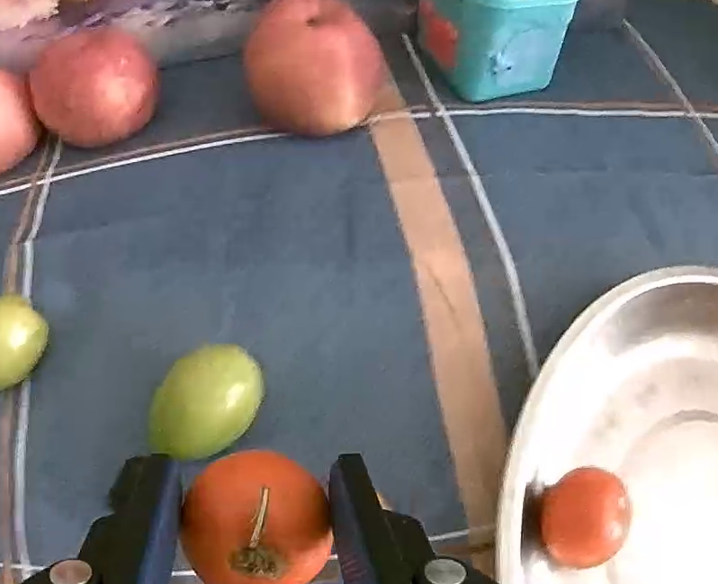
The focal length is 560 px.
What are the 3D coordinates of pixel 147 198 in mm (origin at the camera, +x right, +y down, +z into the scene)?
(-112, -52, 280)

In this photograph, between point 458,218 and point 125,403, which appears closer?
point 125,403

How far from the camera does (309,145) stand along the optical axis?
29.9cm

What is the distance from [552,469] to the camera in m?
0.213

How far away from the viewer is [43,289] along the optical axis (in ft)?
0.821

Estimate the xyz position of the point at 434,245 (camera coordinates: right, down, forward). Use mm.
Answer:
(36, -22, 264)

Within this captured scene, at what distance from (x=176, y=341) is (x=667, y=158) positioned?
1.022ft

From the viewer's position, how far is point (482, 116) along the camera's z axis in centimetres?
31.5

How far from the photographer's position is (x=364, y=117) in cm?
30.4

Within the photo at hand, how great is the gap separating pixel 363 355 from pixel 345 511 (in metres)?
0.145

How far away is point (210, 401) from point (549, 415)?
5.17 inches

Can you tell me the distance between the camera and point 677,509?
0.212m

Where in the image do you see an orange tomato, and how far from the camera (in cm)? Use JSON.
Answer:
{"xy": [257, 525], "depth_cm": 10.0}

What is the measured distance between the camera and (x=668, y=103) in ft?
1.114

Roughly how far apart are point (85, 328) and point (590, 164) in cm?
29.0

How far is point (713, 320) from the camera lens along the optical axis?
9.51 inches

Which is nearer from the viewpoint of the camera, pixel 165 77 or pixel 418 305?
pixel 418 305

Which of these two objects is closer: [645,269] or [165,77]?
[645,269]
